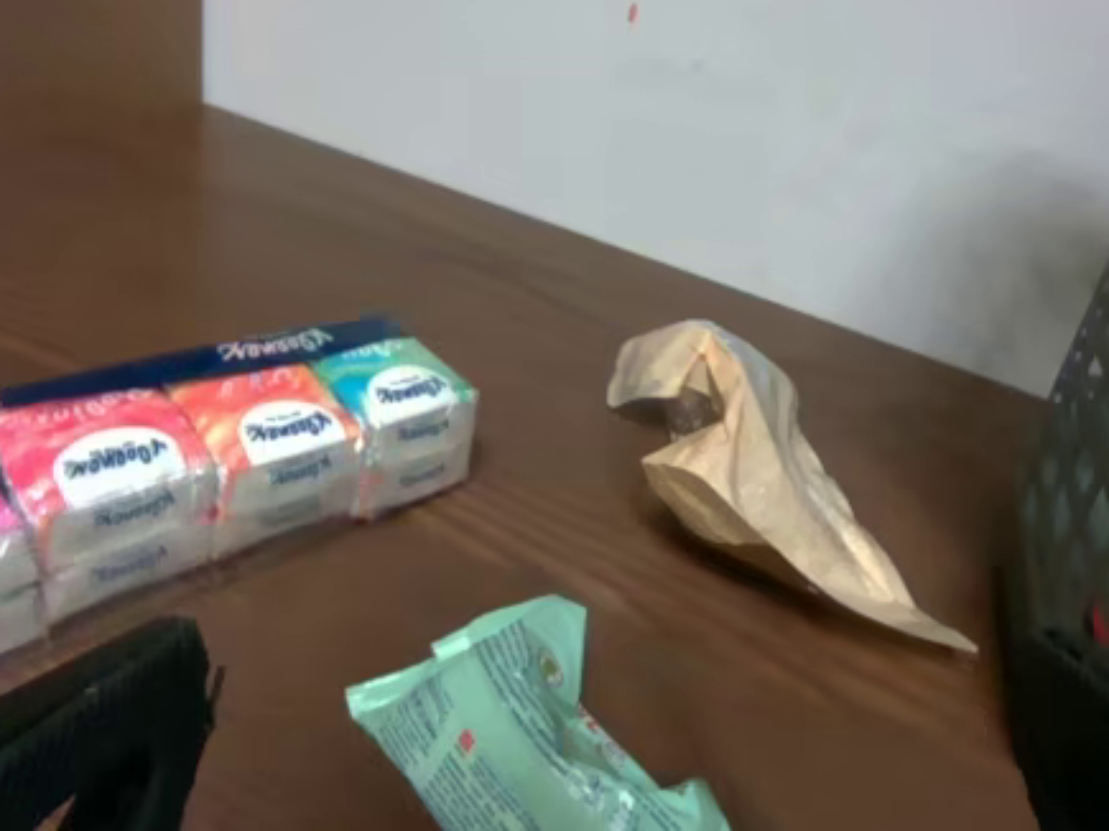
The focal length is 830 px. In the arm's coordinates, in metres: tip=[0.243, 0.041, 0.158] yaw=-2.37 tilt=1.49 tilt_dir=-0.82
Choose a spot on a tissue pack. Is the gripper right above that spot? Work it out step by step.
Tissue pack: at (274, 424)
Going straight down, the gripper lands: below the image
Error right in the image ≈ -0.096 m
Error up in the image ≈ 0.180 m
Image right, in the arm's axes = (cos(yaw), sin(yaw)) = (cos(-2.37), sin(-2.37)) = (-0.717, -0.697)
Image up, in the arm's axes = (-sin(yaw), cos(yaw)) = (0.697, -0.717)
Move = error right · image right + error up · image up = -0.096 · (-0.717, -0.697) + 0.180 · (0.697, -0.717) = (0.194, -0.062) m
New position = tip + move = (0.243, 0.041) + (0.194, -0.062) = (0.437, -0.021) m
Distance to move = √(0.194² + (-0.062)²) = 0.204 m
Lined up (within 0.02 m)? 0.204 ≥ 0.02, so no
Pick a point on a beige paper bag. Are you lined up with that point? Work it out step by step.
Beige paper bag: at (743, 483)
Going straight down, the gripper lands: below the image
Error right in the image ≈ 0.086 m
Error up in the image ≈ 0.207 m
Image right, in the arm's axes = (cos(yaw), sin(yaw)) = (cos(-2.37), sin(-2.37)) = (-0.717, -0.697)
Image up, in the arm's axes = (-sin(yaw), cos(yaw)) = (0.697, -0.717)
Move = error right · image right + error up · image up = 0.086 · (-0.717, -0.697) + 0.207 · (0.697, -0.717) = (0.083, -0.208) m
New position = tip + move = (0.243, 0.041) + (0.083, -0.208) = (0.326, -0.167) m
Distance to move = √(0.083² + (-0.208)²) = 0.224 m
Lined up (within 0.02 m)? 0.224 ≥ 0.02, so no
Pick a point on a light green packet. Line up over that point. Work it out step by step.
Light green packet: at (478, 720)
Going straight down, the gripper lands: below the image
Error right in the image ≈ -0.006 m
Error up in the image ≈ 0.087 m
Image right, in the arm's axes = (cos(yaw), sin(yaw)) = (cos(-2.37), sin(-2.37)) = (-0.717, -0.697)
Image up, in the arm's axes = (-sin(yaw), cos(yaw)) = (0.697, -0.717)
Move = error right · image right + error up · image up = -0.006 · (-0.717, -0.697) + 0.087 · (0.697, -0.717) = (0.065, -0.058) m
New position = tip + move = (0.243, 0.041) + (0.065, -0.058) = (0.308, -0.017) m
Distance to move = √(0.065² + (-0.058)²) = 0.087 m
Lined up to begin with (within 0.02 m)? 0.087 ≥ 0.02, so no
